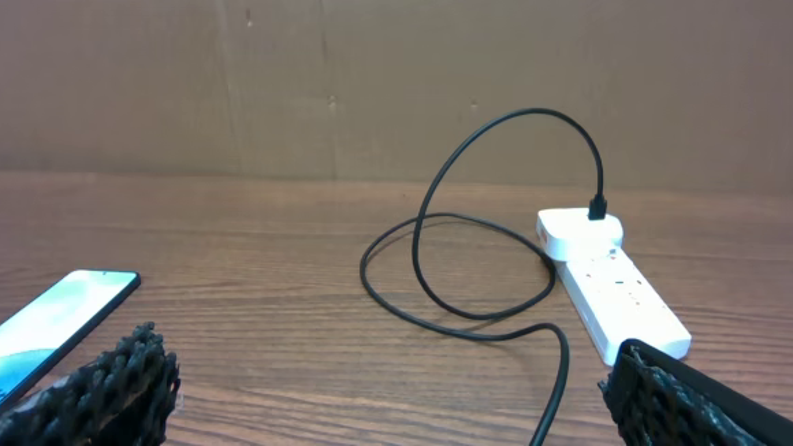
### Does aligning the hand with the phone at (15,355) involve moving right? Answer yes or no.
No

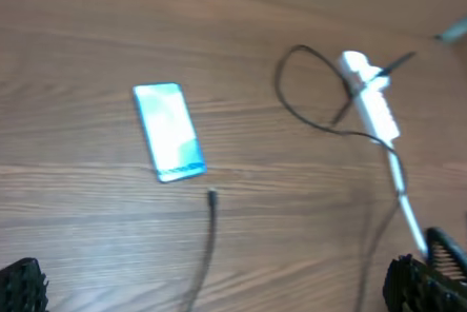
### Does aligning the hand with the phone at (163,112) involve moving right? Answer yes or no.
No

